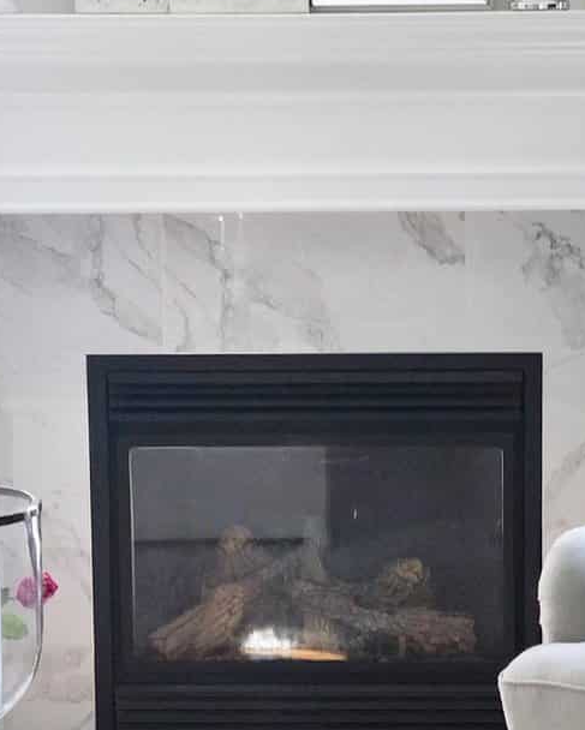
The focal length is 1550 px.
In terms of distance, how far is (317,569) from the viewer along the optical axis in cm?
331

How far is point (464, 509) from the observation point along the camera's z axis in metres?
3.24

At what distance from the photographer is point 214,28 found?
2843mm

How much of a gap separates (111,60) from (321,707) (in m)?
1.39

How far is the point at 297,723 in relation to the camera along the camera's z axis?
3261mm

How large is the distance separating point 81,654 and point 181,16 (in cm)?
132

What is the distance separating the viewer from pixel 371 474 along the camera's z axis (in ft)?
10.7

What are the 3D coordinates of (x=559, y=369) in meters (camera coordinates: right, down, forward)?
(0.54, 0.01, 3.15)

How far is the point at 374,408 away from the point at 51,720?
931 mm

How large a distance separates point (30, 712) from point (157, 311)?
0.87 metres

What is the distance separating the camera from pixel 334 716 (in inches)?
128

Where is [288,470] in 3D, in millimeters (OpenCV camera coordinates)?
(-7, 220, 3270)

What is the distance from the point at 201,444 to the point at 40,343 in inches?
15.3

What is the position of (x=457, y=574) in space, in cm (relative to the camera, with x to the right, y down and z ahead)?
(35, 44, 327)

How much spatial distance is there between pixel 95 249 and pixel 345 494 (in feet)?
2.39

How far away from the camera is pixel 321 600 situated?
3.31 meters

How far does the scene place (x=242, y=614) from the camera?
3316mm

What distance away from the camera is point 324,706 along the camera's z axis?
326cm
